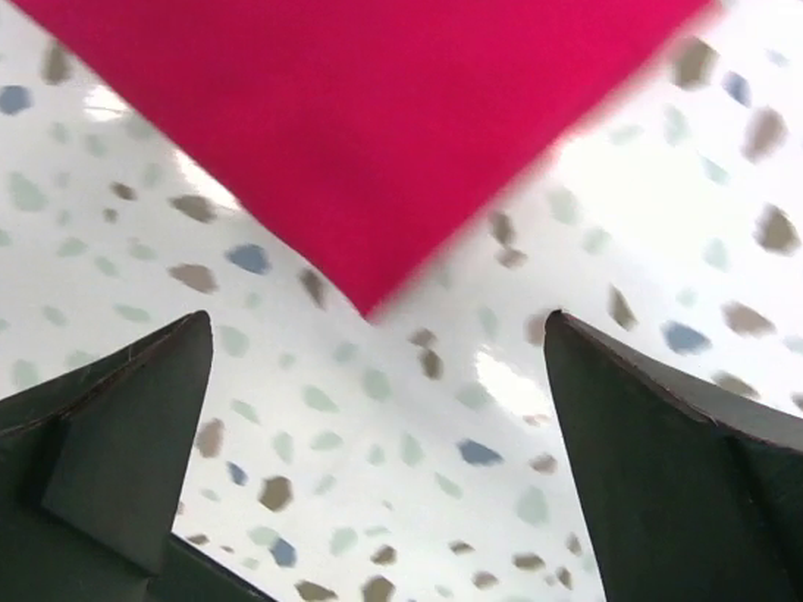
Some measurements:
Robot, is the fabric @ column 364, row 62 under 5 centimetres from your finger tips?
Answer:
no
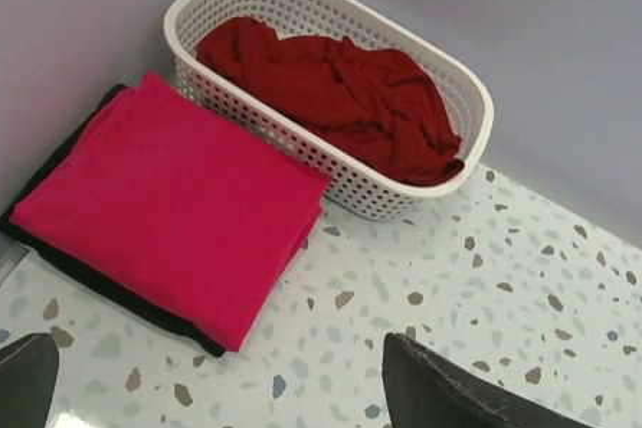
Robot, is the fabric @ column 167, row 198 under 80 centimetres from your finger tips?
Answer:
yes
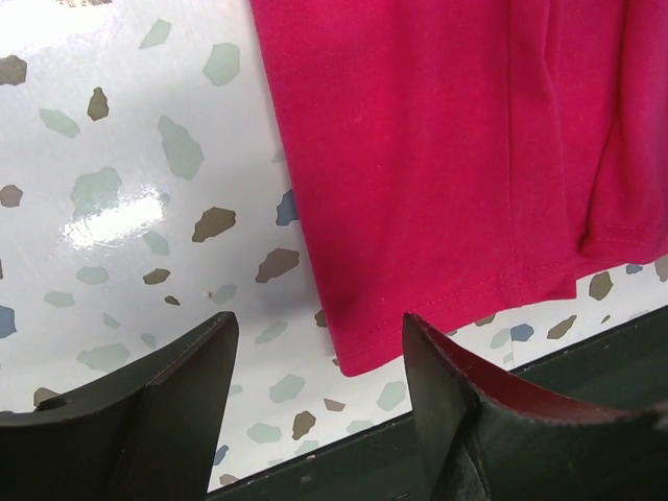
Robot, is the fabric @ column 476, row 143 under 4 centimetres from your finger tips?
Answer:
no
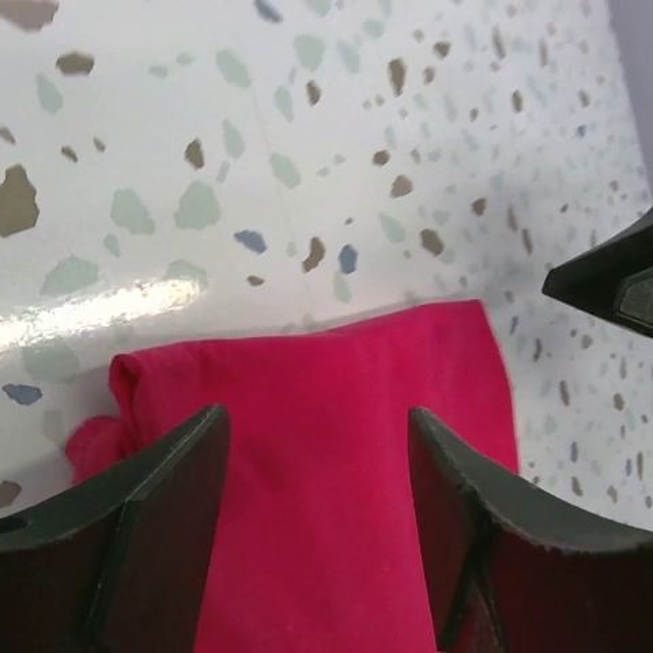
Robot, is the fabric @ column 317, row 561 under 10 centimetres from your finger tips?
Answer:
yes
